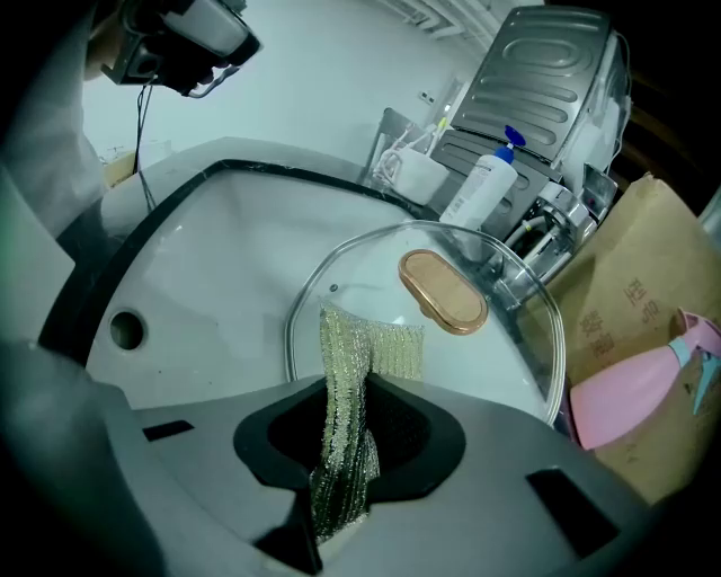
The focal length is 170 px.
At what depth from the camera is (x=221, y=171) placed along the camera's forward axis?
0.515 ft

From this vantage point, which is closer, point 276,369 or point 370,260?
point 276,369

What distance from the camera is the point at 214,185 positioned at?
15.0cm

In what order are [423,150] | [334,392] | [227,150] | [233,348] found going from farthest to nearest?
[423,150]
[227,150]
[233,348]
[334,392]

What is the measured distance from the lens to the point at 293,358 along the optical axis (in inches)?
6.82

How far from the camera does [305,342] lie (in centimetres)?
19.6

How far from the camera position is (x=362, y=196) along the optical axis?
10.42 inches

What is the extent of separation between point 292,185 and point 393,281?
22.7 cm

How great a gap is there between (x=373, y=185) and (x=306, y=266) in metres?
0.200

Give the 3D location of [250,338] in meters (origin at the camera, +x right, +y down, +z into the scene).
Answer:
(-0.113, 0.053, 0.159)

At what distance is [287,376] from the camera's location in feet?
0.512

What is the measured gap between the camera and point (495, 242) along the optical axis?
0.192 m

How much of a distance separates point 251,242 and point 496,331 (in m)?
0.317

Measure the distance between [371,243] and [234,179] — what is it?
21.6 cm

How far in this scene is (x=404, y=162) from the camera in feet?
0.906

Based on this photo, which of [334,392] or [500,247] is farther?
[500,247]

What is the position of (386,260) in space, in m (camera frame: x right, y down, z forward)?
(0.049, -0.046, 0.283)
